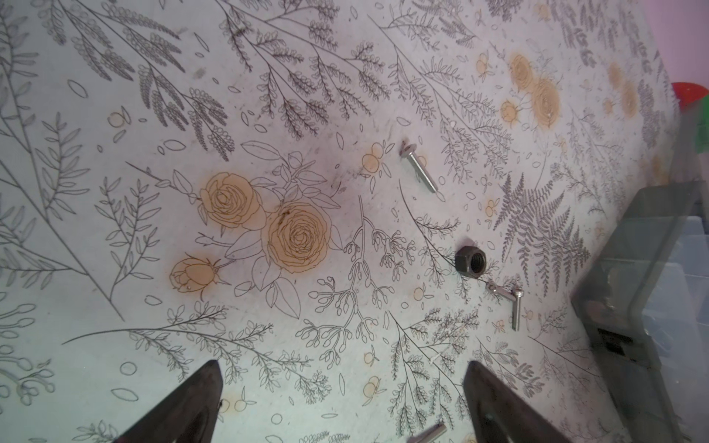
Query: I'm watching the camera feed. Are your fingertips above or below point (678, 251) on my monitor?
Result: below
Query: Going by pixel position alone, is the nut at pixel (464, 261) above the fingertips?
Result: yes
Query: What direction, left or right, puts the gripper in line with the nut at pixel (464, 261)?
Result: right
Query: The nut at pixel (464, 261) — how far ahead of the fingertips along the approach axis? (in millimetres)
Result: 93 mm
